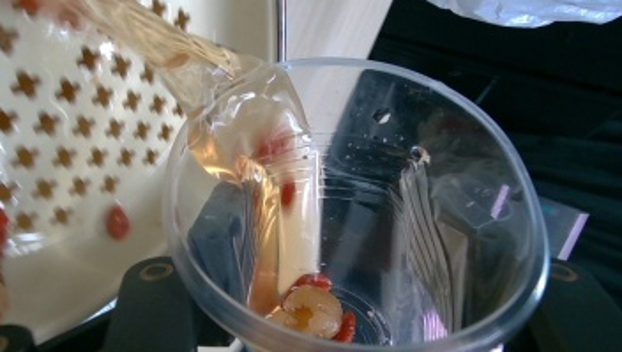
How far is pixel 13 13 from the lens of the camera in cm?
9.1

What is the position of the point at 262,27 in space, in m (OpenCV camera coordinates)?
(-0.018, -0.056, 0.144)

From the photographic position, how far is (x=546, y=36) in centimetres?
156.1

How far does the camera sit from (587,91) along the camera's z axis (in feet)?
5.062

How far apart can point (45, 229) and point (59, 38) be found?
5.9 cm

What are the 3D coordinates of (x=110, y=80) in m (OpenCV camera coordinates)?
(-0.064, -0.030, 0.120)

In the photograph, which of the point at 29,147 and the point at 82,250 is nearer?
the point at 29,147

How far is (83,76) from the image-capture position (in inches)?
4.42

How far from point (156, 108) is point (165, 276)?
0.087 m

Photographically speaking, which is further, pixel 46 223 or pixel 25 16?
pixel 46 223

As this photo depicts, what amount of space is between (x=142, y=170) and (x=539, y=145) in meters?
2.585

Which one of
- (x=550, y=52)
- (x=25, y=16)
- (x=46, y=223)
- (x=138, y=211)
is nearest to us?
(x=25, y=16)

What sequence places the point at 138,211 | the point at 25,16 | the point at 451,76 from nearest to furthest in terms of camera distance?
the point at 25,16
the point at 138,211
the point at 451,76

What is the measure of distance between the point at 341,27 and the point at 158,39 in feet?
1.188

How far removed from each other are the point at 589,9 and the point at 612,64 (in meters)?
1.678

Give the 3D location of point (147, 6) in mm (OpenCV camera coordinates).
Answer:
(-52, -54, 121)

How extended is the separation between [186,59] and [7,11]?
4.6 centimetres

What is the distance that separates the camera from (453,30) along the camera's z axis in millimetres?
1666

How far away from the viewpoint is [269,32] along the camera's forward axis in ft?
0.477

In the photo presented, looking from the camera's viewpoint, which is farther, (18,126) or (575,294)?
(18,126)

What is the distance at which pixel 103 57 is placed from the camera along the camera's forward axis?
0.115m

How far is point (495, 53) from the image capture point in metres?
1.634

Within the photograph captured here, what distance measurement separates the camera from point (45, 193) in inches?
4.52
